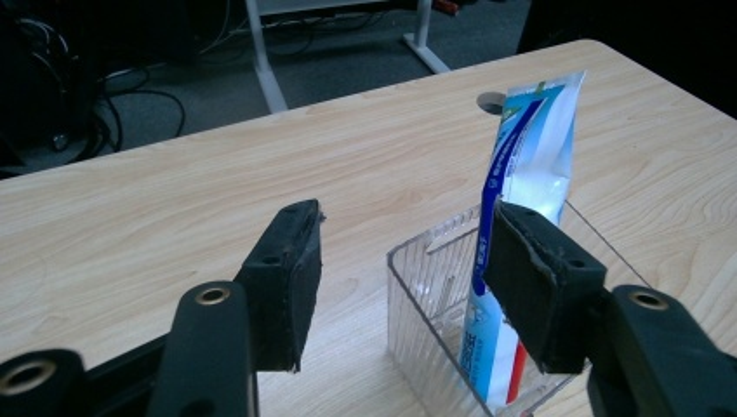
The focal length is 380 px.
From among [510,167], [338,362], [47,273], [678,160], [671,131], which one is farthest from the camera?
[671,131]

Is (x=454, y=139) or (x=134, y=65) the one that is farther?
(x=134, y=65)

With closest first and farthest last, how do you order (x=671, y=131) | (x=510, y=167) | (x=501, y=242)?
(x=501, y=242) < (x=510, y=167) < (x=671, y=131)

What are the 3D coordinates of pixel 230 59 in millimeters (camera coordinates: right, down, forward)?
(-617, -665, 1674)

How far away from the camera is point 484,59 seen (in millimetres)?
1778

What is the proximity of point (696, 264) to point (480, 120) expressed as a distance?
0.24m

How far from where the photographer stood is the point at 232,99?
1.49 meters

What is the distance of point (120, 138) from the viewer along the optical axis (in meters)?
1.32

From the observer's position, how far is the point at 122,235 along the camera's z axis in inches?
12.69

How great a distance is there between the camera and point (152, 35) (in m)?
1.36

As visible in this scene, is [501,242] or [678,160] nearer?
[501,242]

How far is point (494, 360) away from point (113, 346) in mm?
255

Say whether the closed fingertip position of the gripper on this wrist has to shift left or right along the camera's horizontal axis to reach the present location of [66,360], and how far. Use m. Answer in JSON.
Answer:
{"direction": "left", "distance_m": 0.053}

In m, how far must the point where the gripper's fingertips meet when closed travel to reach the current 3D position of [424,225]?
0.23

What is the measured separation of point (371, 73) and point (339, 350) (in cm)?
154.4

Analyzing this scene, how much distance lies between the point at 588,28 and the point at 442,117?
94.0 centimetres

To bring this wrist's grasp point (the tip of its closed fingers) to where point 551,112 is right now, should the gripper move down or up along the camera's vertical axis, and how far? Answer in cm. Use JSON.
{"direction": "up", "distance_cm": 5.3}

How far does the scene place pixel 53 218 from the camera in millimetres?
332

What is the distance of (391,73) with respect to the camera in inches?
65.13

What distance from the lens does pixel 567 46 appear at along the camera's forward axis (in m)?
0.56

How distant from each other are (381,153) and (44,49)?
1.46m

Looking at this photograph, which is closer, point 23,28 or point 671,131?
point 671,131

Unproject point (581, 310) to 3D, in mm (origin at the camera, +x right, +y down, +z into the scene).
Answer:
(40, 19, 71)

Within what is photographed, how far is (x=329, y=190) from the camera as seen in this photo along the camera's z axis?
363mm

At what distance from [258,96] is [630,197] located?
140.8cm

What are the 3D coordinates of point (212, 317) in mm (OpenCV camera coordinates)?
(-25, 17, 61)

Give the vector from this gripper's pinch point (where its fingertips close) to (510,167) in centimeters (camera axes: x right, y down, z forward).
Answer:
(6.0, -2.8, 7.3)
